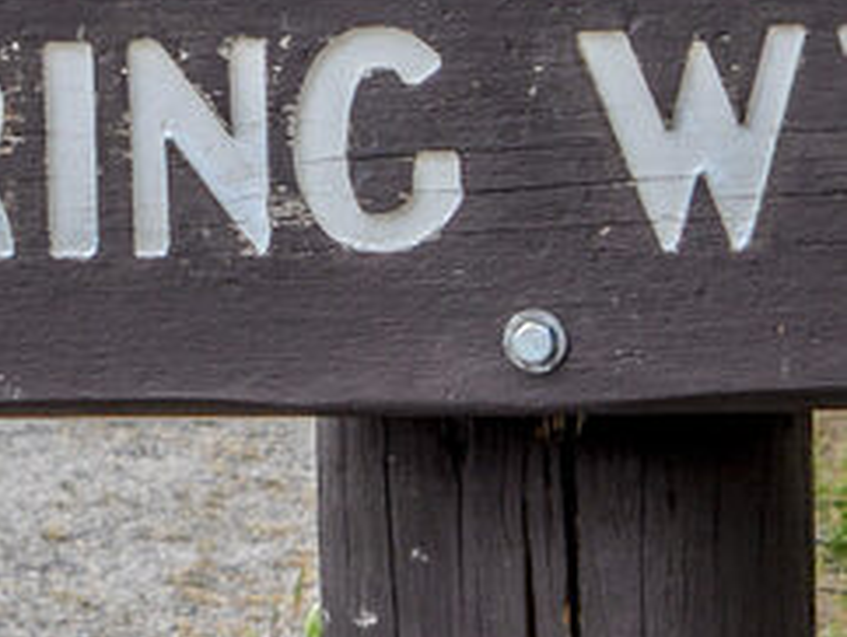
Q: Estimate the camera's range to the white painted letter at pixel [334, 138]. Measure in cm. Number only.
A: 117.7
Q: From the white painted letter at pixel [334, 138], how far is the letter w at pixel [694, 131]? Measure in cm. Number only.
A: 13.3
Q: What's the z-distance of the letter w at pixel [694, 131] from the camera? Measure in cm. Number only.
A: 117.1
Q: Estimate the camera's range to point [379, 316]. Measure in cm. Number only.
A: 117.9
